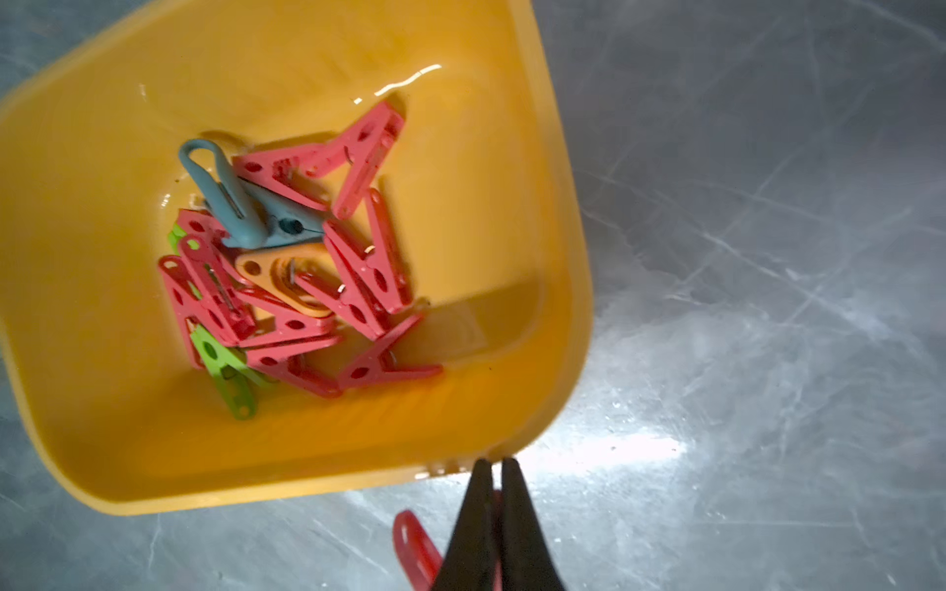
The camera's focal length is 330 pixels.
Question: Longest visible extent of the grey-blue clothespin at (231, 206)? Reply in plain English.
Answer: It's 5.5 cm long.

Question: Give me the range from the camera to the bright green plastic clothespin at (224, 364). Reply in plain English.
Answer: Maybe 18.4 cm.

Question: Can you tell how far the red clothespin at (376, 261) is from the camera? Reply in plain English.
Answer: Estimated at 16.3 cm.

